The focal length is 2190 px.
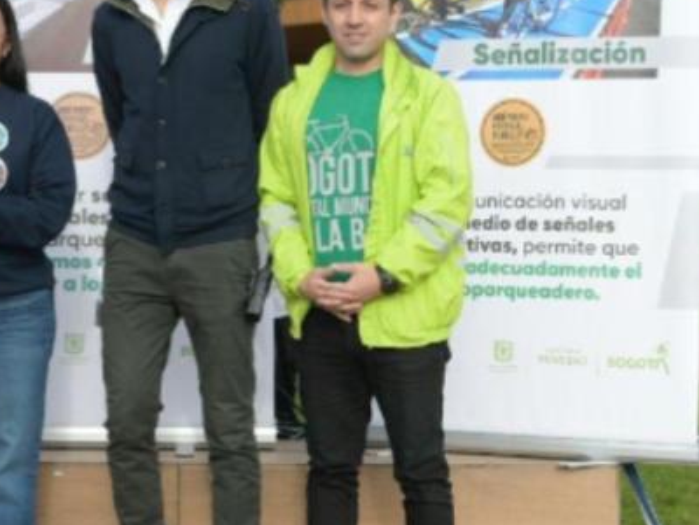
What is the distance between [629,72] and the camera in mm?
5890

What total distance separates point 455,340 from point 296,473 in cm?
59

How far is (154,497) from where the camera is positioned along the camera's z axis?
5549mm

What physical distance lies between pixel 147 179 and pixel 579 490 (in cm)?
149

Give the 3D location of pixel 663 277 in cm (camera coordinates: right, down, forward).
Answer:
(83, 4, 593)

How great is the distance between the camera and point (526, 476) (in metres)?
5.96

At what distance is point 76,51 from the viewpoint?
6087 millimetres

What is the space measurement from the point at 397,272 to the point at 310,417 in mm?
466

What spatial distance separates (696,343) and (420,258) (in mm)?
1100

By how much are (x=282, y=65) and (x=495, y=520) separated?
138 centimetres

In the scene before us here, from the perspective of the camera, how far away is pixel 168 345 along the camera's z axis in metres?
5.52

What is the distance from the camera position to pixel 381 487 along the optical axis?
19.4 ft

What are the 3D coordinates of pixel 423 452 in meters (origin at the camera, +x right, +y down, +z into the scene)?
(0.18, 0.45, 5.31)

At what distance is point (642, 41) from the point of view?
19.3 feet

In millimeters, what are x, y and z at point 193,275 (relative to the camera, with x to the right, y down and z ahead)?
(-382, 33, 5348)

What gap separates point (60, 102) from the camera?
608 cm

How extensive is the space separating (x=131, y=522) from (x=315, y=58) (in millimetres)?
1258

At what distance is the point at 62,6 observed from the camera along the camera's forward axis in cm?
609
